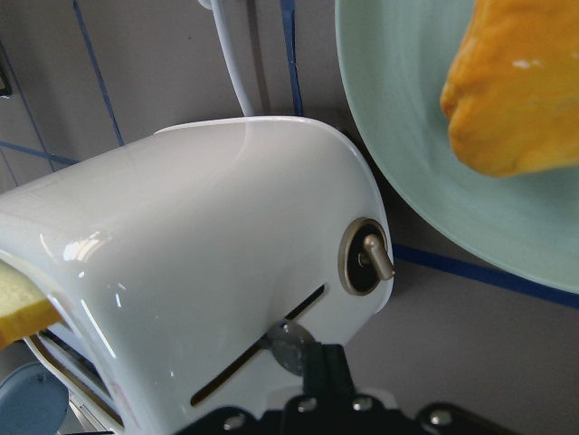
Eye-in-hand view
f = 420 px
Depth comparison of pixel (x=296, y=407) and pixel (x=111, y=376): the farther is pixel (x=111, y=376).
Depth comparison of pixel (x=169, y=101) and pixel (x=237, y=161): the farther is pixel (x=169, y=101).
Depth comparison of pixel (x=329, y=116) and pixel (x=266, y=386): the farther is pixel (x=329, y=116).
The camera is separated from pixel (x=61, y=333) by 21 cm.
